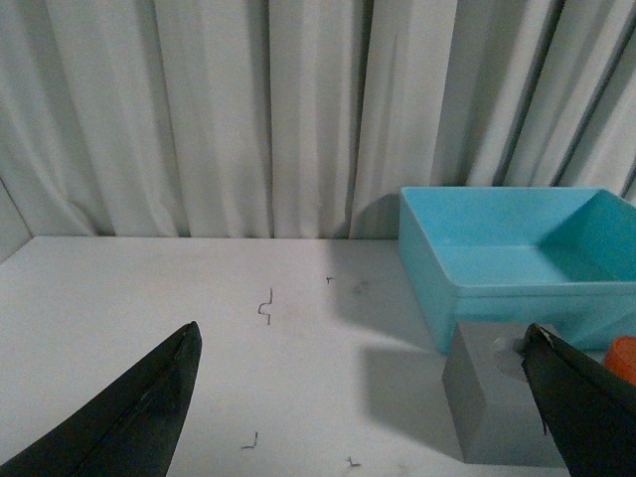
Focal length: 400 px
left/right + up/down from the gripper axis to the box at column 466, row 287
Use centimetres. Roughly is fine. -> It's 13 cm to the right and 15 cm down in the gripper's frame.
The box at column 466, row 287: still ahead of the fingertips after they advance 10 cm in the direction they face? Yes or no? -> Yes
